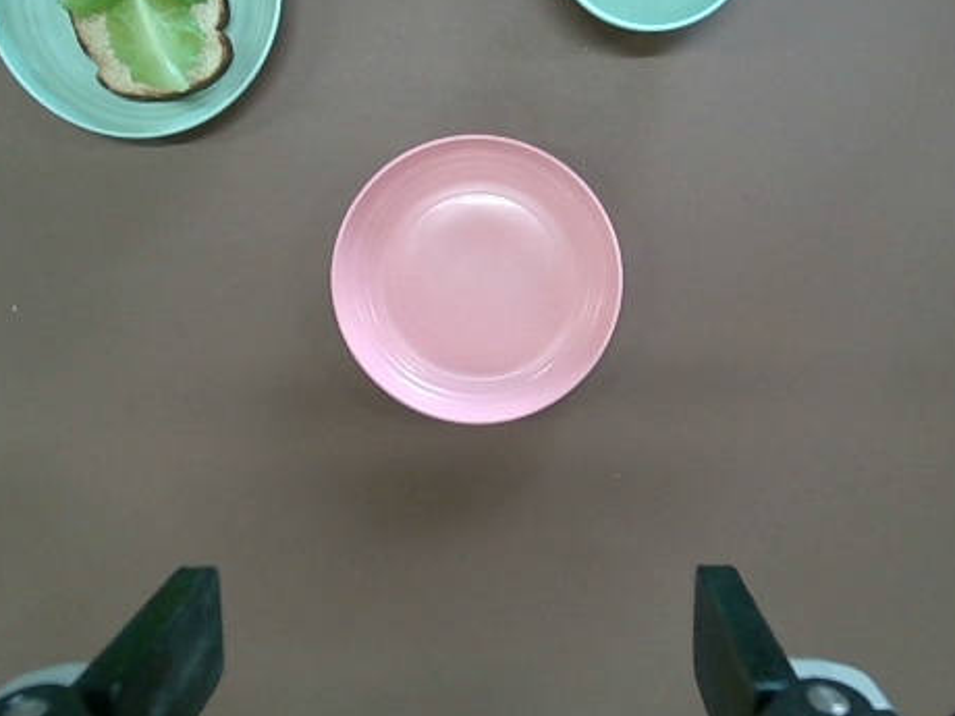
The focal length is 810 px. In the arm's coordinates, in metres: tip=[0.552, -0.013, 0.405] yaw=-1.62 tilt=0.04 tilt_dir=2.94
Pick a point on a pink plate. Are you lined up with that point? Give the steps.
Pink plate: pixel (474, 281)
Spot straight below the gripper: (500, 295)
Offset right in the image ≈ -0.019 m
Offset up in the image ≈ 0.010 m
Image right, in the arm's axes = (cos(yaw), sin(yaw)) = (cos(-1.62), sin(-1.62)) = (-0.049, -0.999)
Image up, in the arm's axes = (-sin(yaw), cos(yaw)) = (0.999, -0.049)
Move = offset right × image right + offset up × image up = -0.019 × (-0.049, -0.999) + 0.010 × (0.999, -0.049) = (0.011, 0.018) m
Goal = tip + move = (0.552, -0.013) + (0.011, 0.018) = (0.563, 0.005) m
Distance to move = √(0.011² + 0.018²) = 0.021 m
Lined up (within 0.02 m)? 0.021 ≥ 0.02, so no
